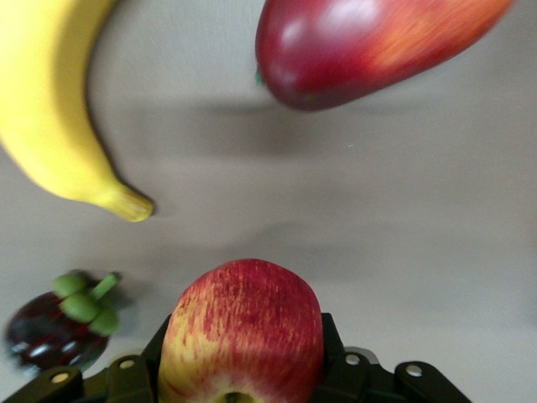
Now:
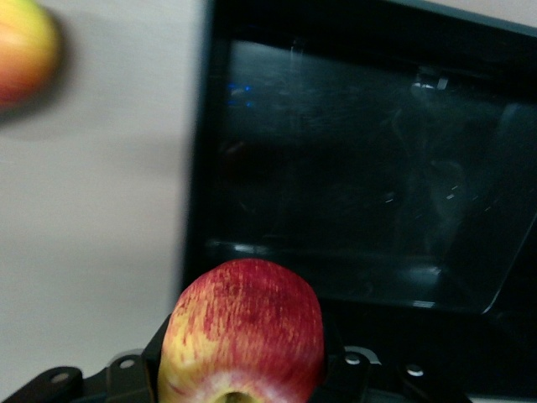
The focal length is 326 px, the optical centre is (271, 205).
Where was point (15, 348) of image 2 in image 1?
hidden
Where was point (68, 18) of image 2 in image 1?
out of view
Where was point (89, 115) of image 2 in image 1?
[487, 67]
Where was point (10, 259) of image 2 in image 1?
[323, 269]
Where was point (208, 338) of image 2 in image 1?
moved
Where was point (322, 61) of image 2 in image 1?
out of view
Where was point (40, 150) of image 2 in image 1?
[403, 126]
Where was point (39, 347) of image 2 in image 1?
hidden
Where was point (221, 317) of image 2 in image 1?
moved
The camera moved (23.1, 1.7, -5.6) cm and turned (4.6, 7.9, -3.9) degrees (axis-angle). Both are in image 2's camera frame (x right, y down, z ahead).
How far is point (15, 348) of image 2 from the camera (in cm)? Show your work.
Same point in image 1: hidden, so can't triangulate
Estimated depth ≈ 31.9 cm
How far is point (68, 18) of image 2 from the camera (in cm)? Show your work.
Same point in image 1: out of view, so can't triangulate
Estimated depth ≈ 22.1 cm
